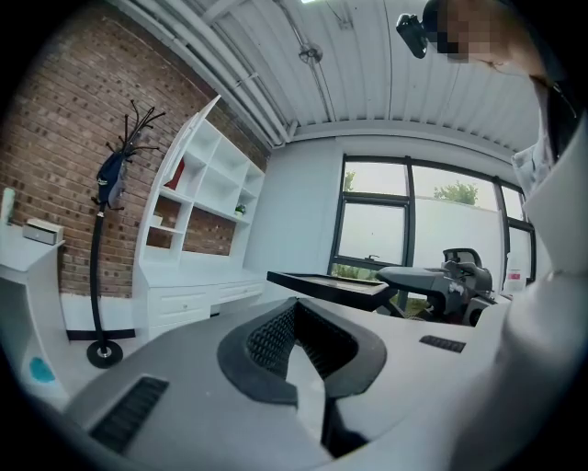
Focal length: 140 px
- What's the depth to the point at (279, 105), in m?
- about 1.642 m
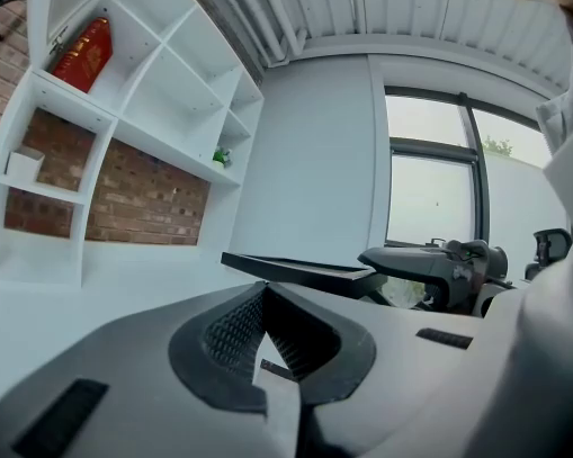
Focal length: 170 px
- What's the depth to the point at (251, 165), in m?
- about 1.383 m
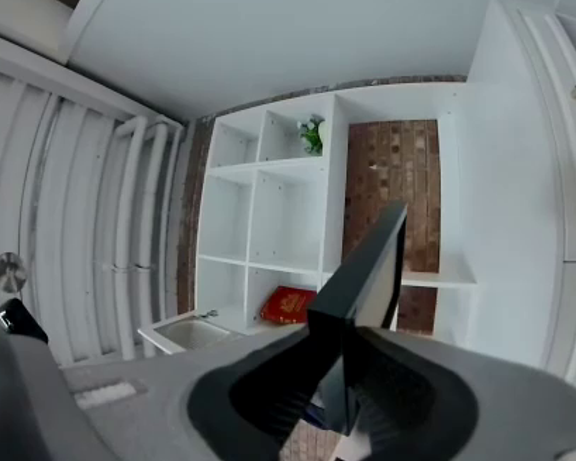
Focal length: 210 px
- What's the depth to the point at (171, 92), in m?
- about 1.372 m
